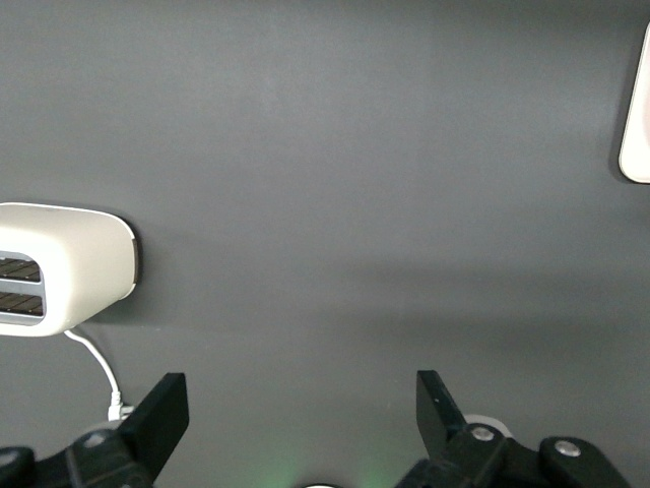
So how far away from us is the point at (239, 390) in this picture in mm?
Somewhere near 648 millimeters.
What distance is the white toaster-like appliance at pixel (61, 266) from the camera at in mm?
I'd estimate 435 millimeters.
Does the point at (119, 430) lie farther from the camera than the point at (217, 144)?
no
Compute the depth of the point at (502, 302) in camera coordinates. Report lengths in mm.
Estimated at 589 millimeters.
